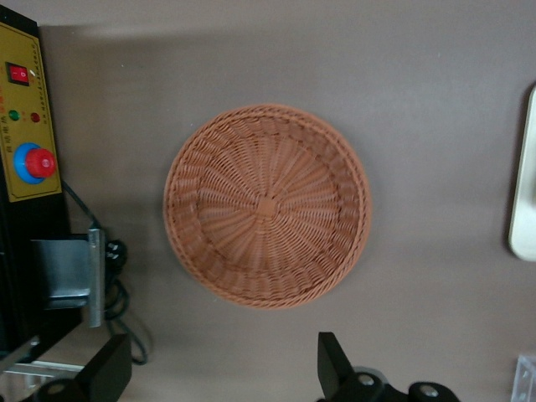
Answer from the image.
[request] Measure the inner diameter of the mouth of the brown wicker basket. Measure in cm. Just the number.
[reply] 27.1
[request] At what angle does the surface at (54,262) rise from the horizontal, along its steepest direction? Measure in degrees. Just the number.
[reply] 29
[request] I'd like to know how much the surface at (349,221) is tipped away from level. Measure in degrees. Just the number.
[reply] 57
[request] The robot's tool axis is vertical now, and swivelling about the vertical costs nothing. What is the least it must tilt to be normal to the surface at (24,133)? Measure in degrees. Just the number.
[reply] 88
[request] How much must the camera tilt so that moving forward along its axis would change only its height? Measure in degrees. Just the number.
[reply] 11
